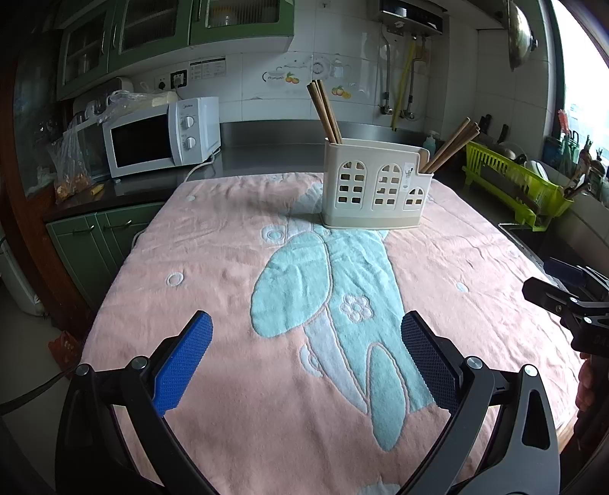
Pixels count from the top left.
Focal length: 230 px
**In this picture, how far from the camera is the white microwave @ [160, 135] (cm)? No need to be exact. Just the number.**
64

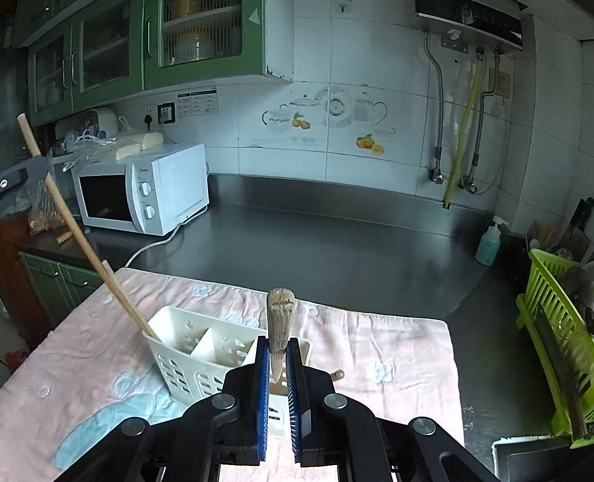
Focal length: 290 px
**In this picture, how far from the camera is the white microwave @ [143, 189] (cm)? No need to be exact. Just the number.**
76

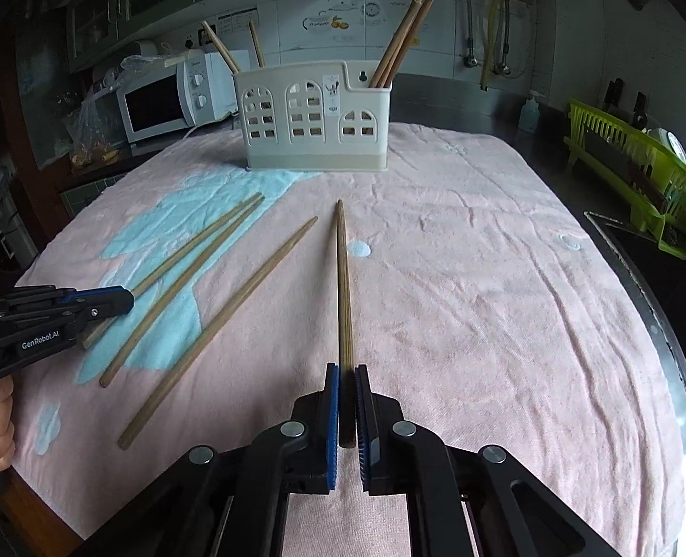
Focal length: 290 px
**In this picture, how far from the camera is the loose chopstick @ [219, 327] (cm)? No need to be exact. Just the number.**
18

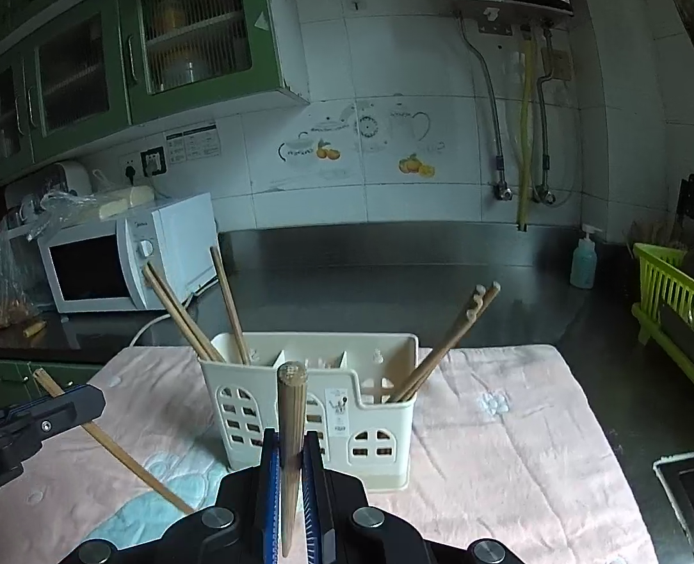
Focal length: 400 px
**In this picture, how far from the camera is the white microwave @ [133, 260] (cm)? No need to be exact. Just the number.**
82

